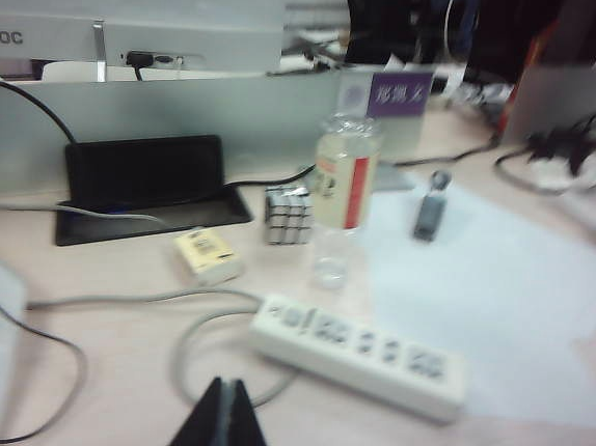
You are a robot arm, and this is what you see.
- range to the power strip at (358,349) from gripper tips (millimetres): 358
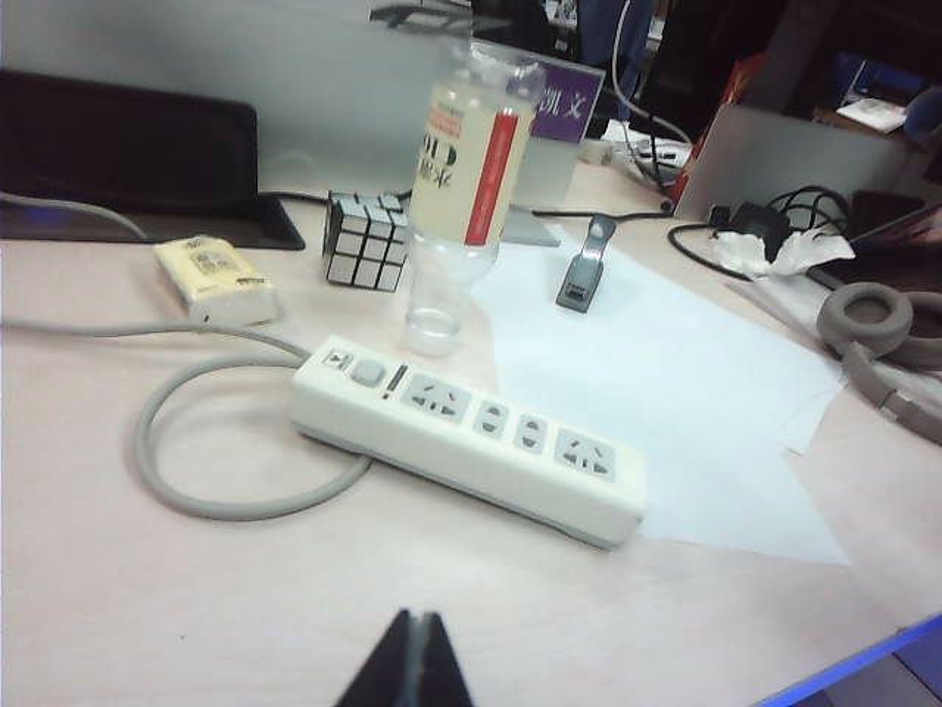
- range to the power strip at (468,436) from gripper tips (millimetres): 251
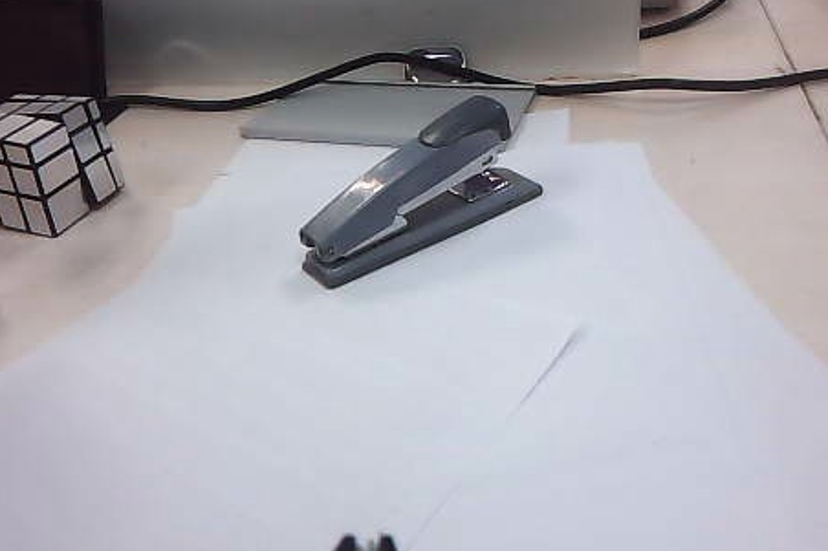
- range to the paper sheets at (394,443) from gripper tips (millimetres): 215
